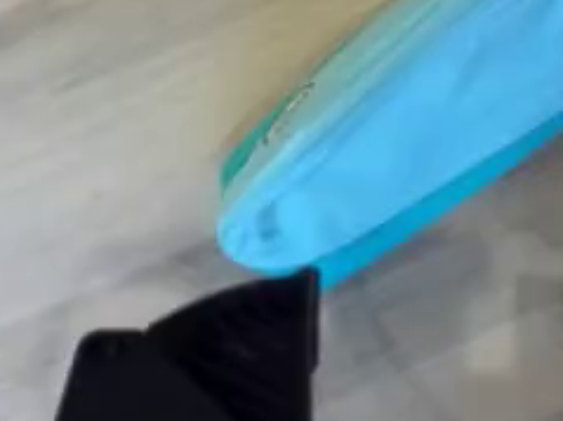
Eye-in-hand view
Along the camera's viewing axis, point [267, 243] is 34.1 centimeters out.
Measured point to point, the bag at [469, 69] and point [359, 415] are 16.3 centimeters apart.
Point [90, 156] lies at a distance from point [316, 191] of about 12.6 centimeters.
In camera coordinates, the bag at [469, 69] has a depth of 33.8 centimeters.
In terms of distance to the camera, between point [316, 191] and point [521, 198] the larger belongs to point [521, 198].
